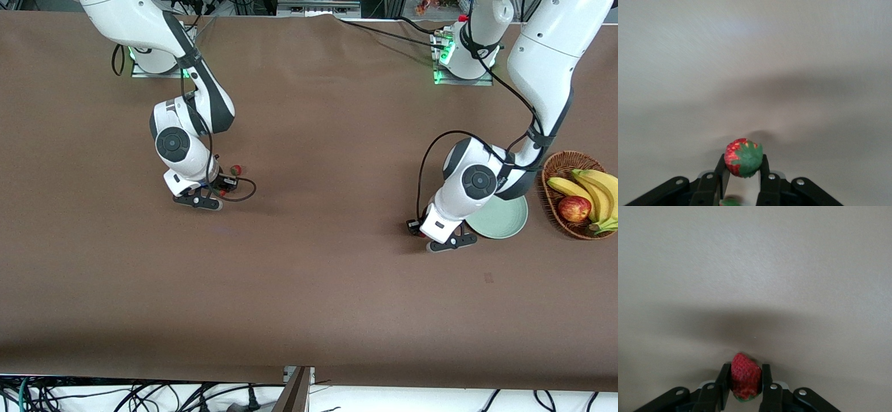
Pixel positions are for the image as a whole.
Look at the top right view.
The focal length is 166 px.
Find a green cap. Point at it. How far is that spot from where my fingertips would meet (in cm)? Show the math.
Where the fingertips would meet: pixel (745, 164), depth ≈ 16.4 cm
Green cap: pixel (743, 157), depth ≈ 13.0 cm
Ahead = object depth − fingertip depth = 13.0 − 16.4 = -3.4 cm
Right of the fingertips ≈ 0.1 cm
Down from the fingertips ≈ -1.7 cm
Total distance = √(ahead² + right² + down²) = √((-3.4)² + 0.1² + (-1.7)²) = 3.8 cm
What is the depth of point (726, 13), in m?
0.142
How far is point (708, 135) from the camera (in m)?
0.173
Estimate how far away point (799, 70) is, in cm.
15.2
